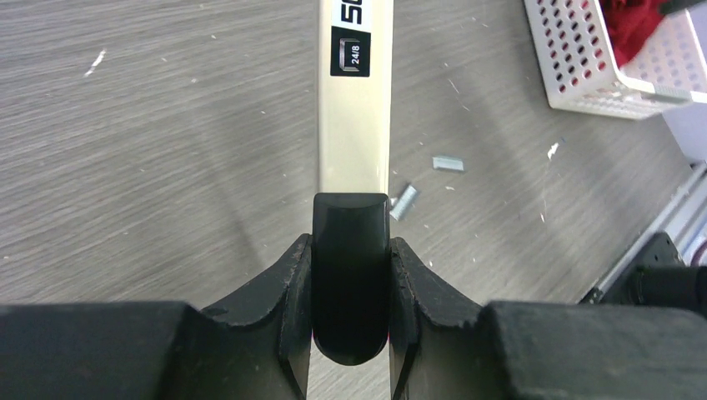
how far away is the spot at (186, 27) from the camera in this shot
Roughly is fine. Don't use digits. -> eleven inches
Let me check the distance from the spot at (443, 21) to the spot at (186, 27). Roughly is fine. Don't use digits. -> ten inches
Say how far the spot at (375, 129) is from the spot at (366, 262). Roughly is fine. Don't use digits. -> two inches
